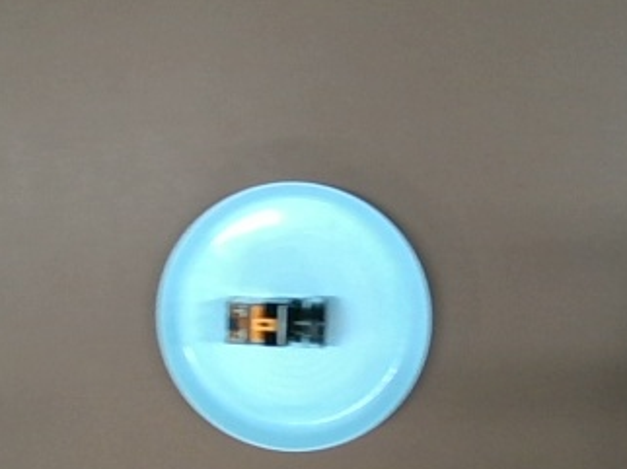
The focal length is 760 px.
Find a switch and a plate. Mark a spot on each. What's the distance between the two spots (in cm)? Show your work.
Switch: at (279, 325), depth: about 49.8 cm
Plate: at (291, 240), depth: about 51.9 cm
Offset in the image plane: about 6.0 cm
Depth offset = 51.9 - 49.8 = 2.1 cm
Total distance = sqrt(offset in the image plane^2 + depth offset^2) = sqrt(6.0^2 + 2.1^2) = 6.4 cm
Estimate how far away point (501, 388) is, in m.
0.52
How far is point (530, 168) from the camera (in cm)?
49.2
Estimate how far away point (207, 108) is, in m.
0.52
